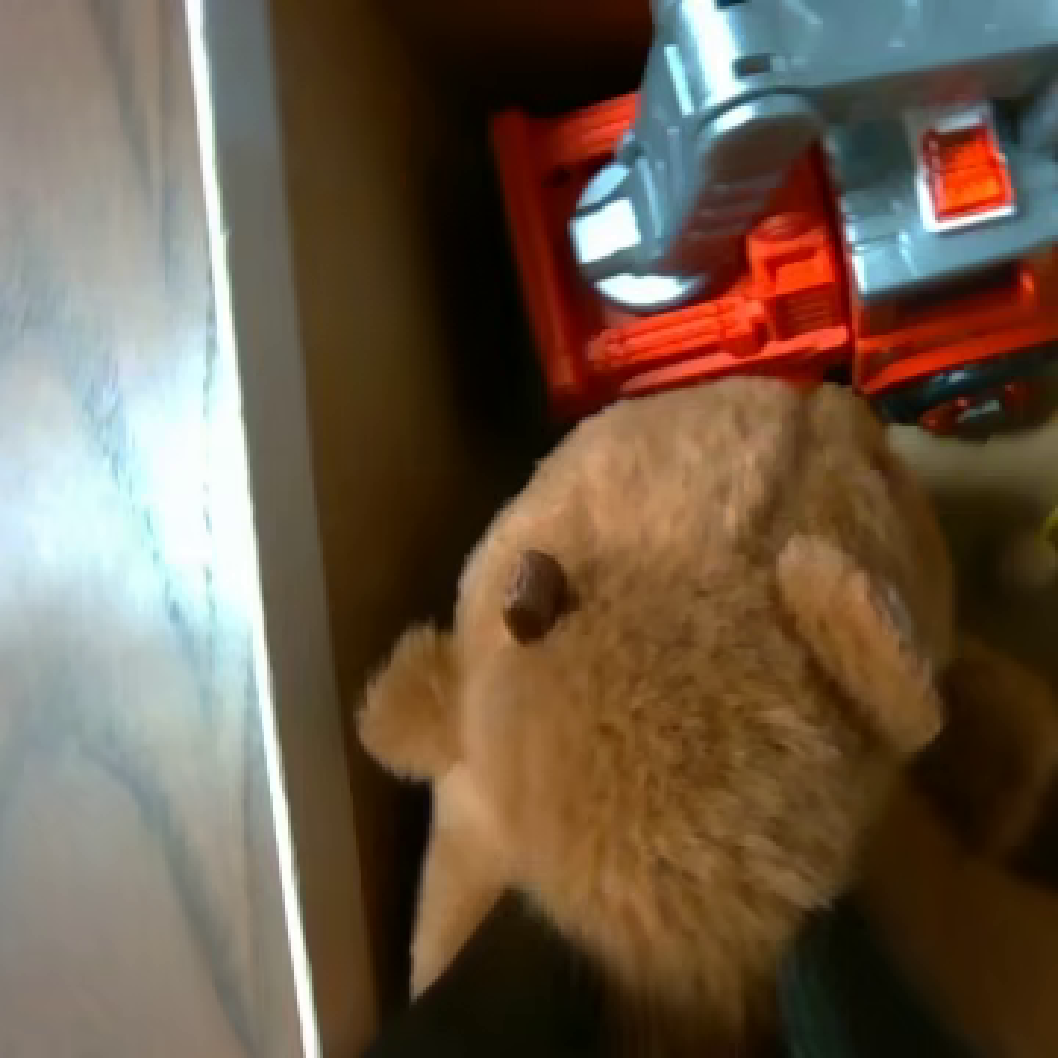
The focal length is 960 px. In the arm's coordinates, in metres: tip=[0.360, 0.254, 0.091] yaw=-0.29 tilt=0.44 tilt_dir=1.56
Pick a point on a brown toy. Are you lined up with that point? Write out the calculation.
Brown toy: at (677, 700)
Spot straight below the gripper: (671, 875)
Gap right in the image ≈ 0.003 m
Gap up in the image ≈ 0.022 m
Image right, in the arm's axes = (cos(yaw), sin(yaw)) = (cos(-0.29), sin(-0.29)) = (0.958, -0.286)
Image up, in the arm's axes = (-sin(yaw), cos(yaw)) = (0.286, 0.958)
Move = gap right × image right + gap up × image up = 0.003 × (0.958, -0.286) + 0.022 × (0.286, 0.958) = (0.009, 0.020) m
Goal = tip + move = (0.360, 0.254) + (0.009, 0.020) = (0.369, 0.274) m
Distance to move = √(0.009² + 0.020²) = 0.022 m
Lined up (within 0.02 m)? 0.022 ≥ 0.02, so no
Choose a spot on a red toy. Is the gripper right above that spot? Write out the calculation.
Red toy: at (953, 357)
Spot straight below the gripper: (671, 875)
Gap right in the image ≈ 0.034 m
Gap up in the image ≈ 0.059 m
Image right, in the arm's axes = (cos(yaw), sin(yaw)) = (cos(-0.29), sin(-0.29)) = (0.958, -0.286)
Image up, in the arm's axes = (-sin(yaw), cos(yaw)) = (0.286, 0.958)
Move = gap right × image right + gap up × image up = 0.034 × (0.958, -0.286) + 0.059 × (0.286, 0.958) = (0.049, 0.047) m
Goal = tip + move = (0.360, 0.254) + (0.049, 0.047) = (0.409, 0.301) m
Distance to move = √(0.049² + 0.047²) = 0.068 m
Lined up (within 0.02 m)? 0.068 ≥ 0.02, so no
